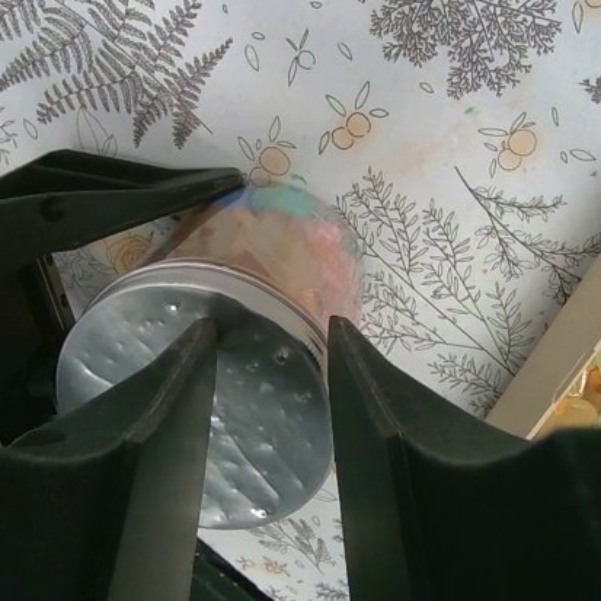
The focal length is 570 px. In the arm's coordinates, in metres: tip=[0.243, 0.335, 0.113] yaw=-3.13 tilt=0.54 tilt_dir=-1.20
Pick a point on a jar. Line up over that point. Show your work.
Jar: at (323, 269)
Going straight down, the gripper lands at: (273, 328)
Offset right in the picture ≈ 0.006 m
Offset up in the picture ≈ -0.005 m, ignoring height (the point only appears above the landing spot because of the viewpoint)
Picture right, in the arm's axes = (cos(yaw), sin(yaw)) = (cos(-3.13), sin(-3.13)) = (-1.000, -0.012)
Picture up, in the arm's axes = (-sin(yaw), cos(yaw)) = (0.012, -1.000)
Move = offset right × picture right + offset up × picture up = 0.006 × (-1.000, -0.012) + (-0.005) × (0.012, -1.000) = (-0.006, 0.005) m
New position = tip + move = (0.243, 0.335) + (-0.006, 0.005) = (0.237, 0.340) m
Length of the move = √((-0.006)² + 0.005²) = 0.008 m
Lined up before moving (within 0.02 m)? 0.008 < 0.02, so yes
